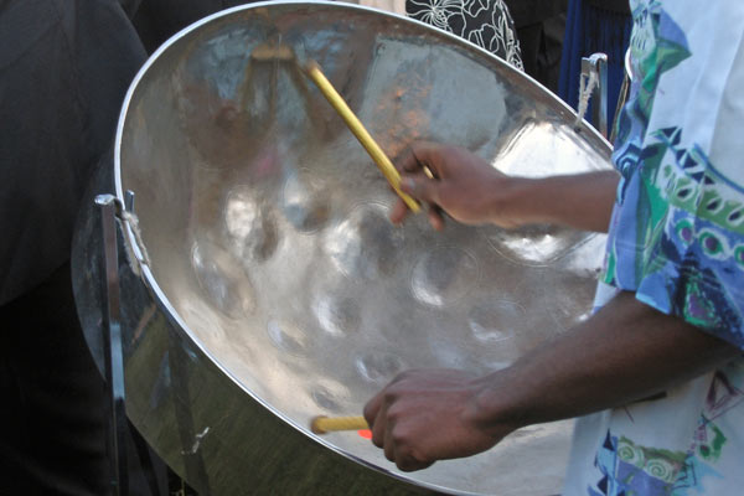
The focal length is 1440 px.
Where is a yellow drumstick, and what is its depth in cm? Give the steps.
Location: (360, 133)
Endpoints: (309, 62), (417, 211)
Size in the image = √((417 - 309)² + (211 - 62)²) = 184 px
True size ≈ 17.5 cm
Distance from the camera = focal length × true size / size in the image = 1440 × 17.5 / 184 = 137.0 cm
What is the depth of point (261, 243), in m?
1.379
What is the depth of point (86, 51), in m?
1.344
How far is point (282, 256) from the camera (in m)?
1.391
